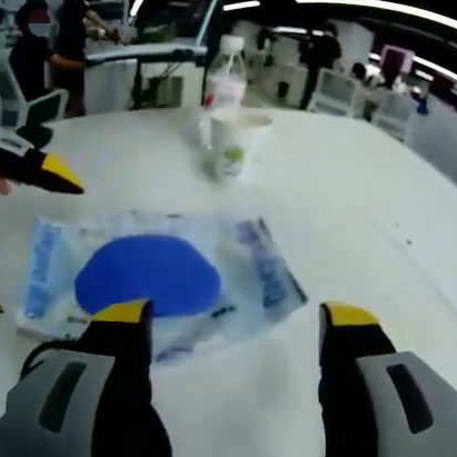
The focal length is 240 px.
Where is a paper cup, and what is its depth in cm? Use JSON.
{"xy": [239, 132], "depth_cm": 24.6}
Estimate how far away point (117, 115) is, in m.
0.451
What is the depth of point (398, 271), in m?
0.207
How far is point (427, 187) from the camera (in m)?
0.422
